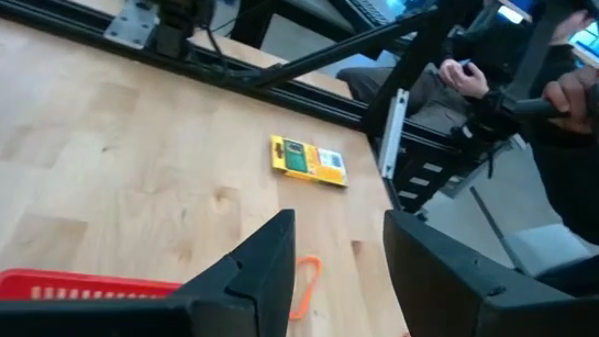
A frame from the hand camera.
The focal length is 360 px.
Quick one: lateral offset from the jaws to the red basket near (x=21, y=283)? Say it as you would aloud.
Seven inches to the left.
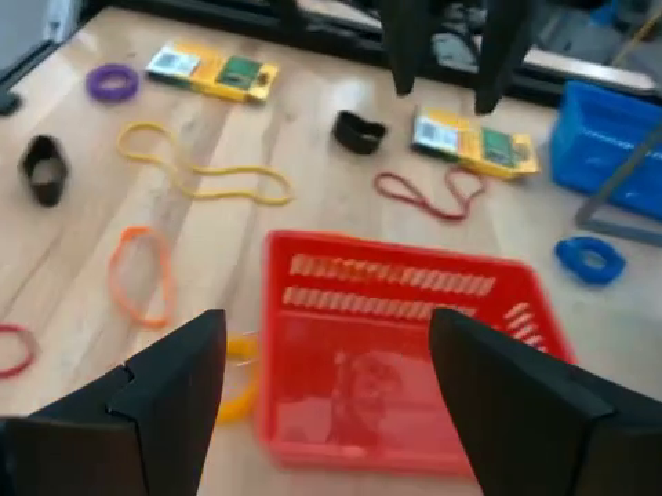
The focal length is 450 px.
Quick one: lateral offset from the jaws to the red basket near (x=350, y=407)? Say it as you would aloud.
One inch to the right.
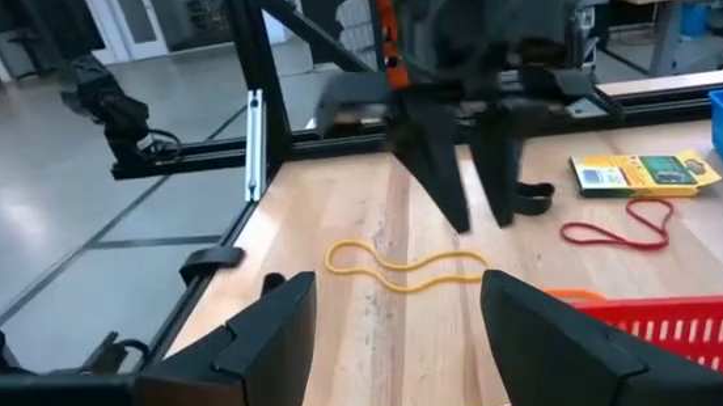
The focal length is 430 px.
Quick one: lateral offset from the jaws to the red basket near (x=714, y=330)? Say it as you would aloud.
Seven inches to the right.
